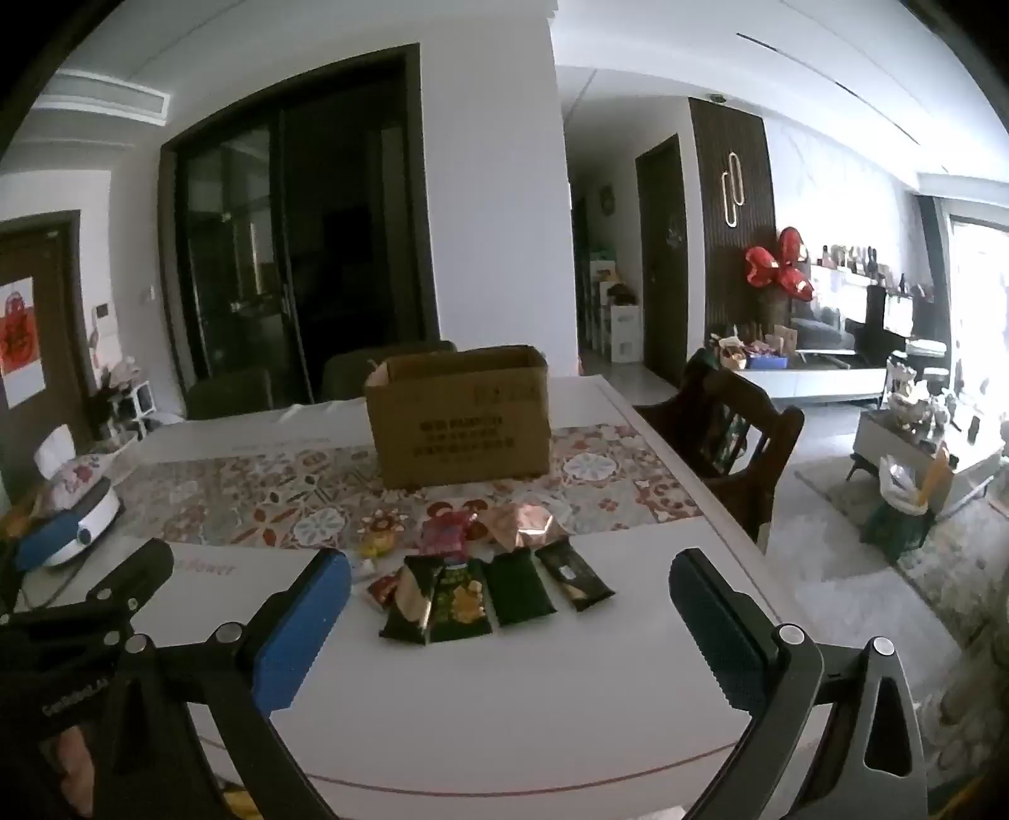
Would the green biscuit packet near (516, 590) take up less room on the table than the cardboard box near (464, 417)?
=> Yes
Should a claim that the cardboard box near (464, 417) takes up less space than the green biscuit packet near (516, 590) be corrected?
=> Yes
